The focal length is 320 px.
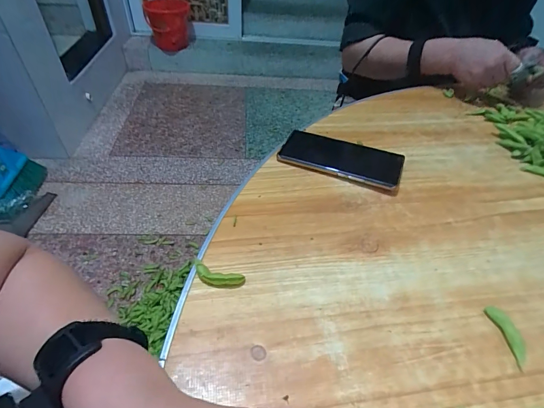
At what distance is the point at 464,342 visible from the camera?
0.935 ft

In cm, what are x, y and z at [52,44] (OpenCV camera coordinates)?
(-86.0, -62.5, 125.9)

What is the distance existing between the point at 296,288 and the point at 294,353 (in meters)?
0.063

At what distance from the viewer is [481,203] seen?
0.408 metres

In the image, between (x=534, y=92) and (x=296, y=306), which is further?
(x=534, y=92)

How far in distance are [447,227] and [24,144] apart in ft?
5.197

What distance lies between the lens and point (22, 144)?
1.329 m

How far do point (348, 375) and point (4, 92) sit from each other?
1560 mm

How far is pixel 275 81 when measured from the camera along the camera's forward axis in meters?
1.639

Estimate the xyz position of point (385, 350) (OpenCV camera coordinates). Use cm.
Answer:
(9.8, 12.7, 27.8)

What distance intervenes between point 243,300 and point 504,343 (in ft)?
0.775

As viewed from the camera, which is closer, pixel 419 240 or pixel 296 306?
pixel 296 306

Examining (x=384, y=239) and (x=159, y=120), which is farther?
(x=159, y=120)

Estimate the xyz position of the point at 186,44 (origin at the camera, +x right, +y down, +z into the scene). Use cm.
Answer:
(-36.0, -67.3, 135.6)

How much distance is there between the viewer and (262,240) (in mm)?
355

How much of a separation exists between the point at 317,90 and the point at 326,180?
4.475 feet

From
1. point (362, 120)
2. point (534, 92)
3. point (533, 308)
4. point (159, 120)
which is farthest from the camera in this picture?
point (159, 120)

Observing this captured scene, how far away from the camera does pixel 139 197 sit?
4.264 feet

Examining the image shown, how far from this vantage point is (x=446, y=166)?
0.455 metres

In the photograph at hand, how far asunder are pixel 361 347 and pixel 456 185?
271 millimetres

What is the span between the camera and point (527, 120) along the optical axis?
540mm

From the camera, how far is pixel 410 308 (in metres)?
0.306

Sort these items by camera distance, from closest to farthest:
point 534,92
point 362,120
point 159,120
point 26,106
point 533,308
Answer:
point 533,308, point 362,120, point 534,92, point 26,106, point 159,120
